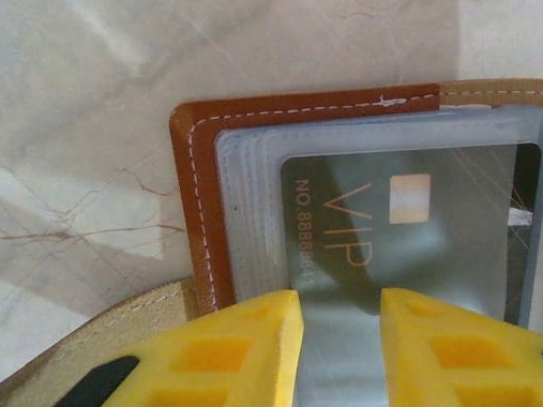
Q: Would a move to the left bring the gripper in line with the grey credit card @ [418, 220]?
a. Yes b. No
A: b
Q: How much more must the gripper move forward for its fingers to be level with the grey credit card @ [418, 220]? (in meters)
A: 0.007 meters
